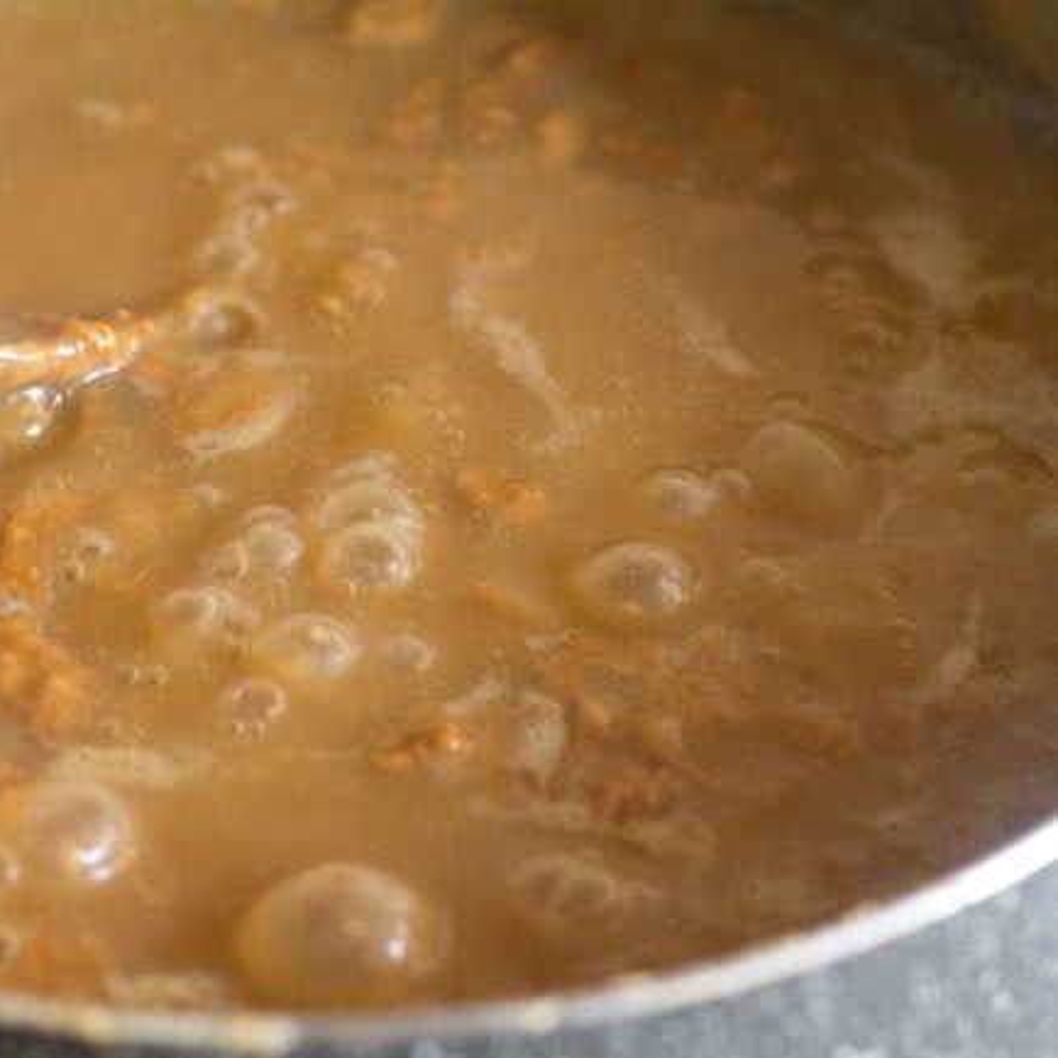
What's the end-to-end length of the bubble at x=340, y=939 in millimeters? Roughly 24 millimeters
